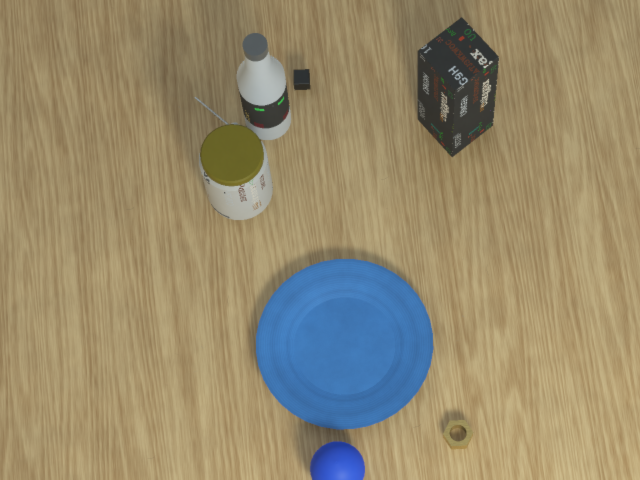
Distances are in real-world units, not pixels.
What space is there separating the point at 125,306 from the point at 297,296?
0.219m

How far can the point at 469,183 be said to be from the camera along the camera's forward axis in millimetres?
2631

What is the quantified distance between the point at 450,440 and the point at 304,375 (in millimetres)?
200

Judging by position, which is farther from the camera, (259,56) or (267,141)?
(267,141)

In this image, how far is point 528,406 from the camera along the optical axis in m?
2.531

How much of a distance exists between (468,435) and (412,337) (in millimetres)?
144

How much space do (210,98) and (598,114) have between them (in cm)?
50.5

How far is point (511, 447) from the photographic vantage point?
2.515m

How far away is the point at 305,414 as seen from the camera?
2524 mm

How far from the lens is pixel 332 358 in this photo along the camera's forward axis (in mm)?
2558

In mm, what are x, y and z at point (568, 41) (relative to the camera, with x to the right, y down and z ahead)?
(325, -260, 2690)

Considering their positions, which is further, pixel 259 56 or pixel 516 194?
pixel 516 194

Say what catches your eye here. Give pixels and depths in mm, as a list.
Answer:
- ball (337,462): 2450 mm
- nut (462,426): 2511 mm

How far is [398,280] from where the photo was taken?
2.575 m

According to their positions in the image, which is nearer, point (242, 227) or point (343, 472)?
point (343, 472)

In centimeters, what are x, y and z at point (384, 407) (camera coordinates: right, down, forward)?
(7.9, 20.6, 252.4)

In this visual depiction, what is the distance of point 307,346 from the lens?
100.97 inches

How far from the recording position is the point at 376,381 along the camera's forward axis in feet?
8.352
